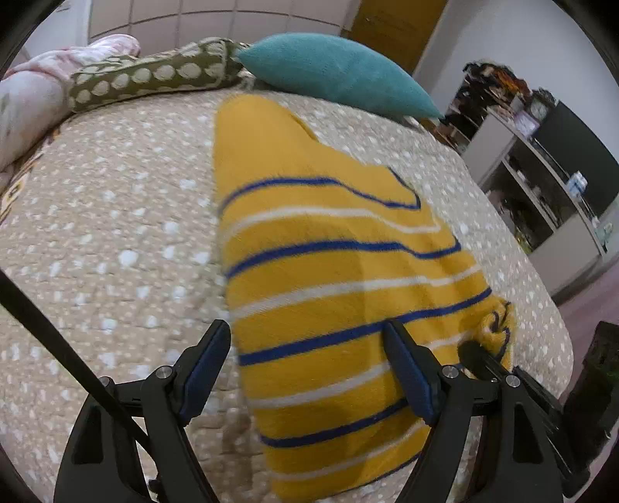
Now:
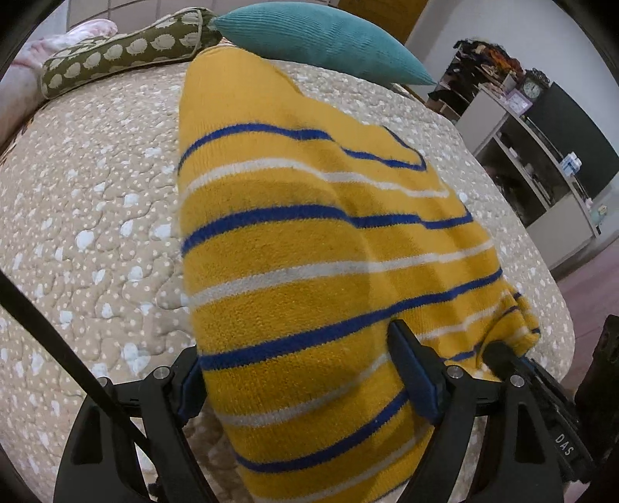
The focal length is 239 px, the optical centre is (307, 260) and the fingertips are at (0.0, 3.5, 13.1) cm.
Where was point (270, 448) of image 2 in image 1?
[287, 426]
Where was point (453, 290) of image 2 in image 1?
[443, 309]
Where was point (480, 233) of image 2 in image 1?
[467, 261]
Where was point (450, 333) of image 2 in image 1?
[440, 346]
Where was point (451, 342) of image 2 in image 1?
[441, 353]
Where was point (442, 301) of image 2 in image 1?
[432, 317]
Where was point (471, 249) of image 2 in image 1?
[458, 274]
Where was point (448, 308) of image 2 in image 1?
[439, 324]
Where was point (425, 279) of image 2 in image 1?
[416, 299]
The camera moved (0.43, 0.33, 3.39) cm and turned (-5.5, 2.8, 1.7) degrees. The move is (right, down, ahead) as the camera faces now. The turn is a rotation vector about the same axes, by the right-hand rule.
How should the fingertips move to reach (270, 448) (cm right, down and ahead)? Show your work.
In image 1: (287, 426)
Lens distortion: too large to triangulate
Depth by eye ~ 5.8 cm
Right of the camera ~ -1.2 cm
Down from the camera ~ 6.0 cm
From the fingertips = (right, down, depth) - fingertips = (-1.2, 6.0, 5.8) - (0.0, 3.5, 13.1) = (-1.2, 2.5, -7.3) cm
If I closed now, would that point be between the fingertips? no
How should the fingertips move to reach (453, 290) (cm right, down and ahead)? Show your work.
In image 1: (443, 309)
Lens distortion: significant, but it mostly cancels in the depth
Corrected for the turn = (443, 309) rotated by (5.5, -2.8, -1.7) degrees = (427, 281)
Shift in x = 427 - 453 = -26 px
Pixels from centre = 427 - 307 = 120 px
Depth = (focal length * move right - pixels from centre * move ahead) / shift = (239 * 0.43 - 120 * 3.39) / (-26) = (102.77 - 406.8) / (-26) = -304.03 / (-26) = 11.7 cm
Right of the camera ~ 8.3 cm
Down from the camera ~ 1.7 cm
From the fingertips = (right, down, depth) - fingertips = (8.3, 1.7, 11.7) - (0.0, 3.5, 13.1) = (8.3, -1.8, -1.4) cm
If I closed now, would that point be between the fingertips? no
